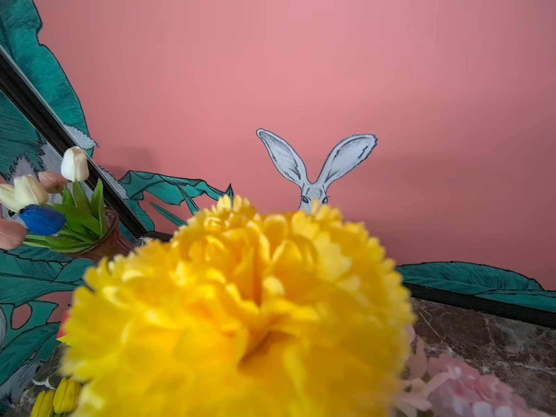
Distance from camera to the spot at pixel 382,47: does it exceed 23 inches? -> no
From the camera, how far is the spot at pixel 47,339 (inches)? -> 19.4
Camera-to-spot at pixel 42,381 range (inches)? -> 16.7
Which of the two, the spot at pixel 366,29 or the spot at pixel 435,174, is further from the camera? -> spot at pixel 435,174
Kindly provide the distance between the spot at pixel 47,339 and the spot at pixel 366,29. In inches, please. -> 31.5
